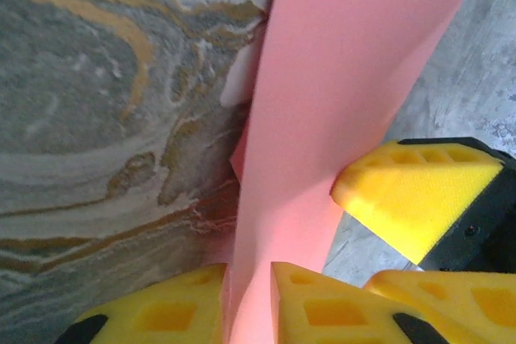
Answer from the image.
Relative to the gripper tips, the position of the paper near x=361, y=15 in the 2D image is higher.
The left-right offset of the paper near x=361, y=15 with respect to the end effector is 3.0 cm right.
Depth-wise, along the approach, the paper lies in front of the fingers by 3.0 cm.
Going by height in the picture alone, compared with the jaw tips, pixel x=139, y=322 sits lower.
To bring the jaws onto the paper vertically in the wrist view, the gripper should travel 6.6 cm up.
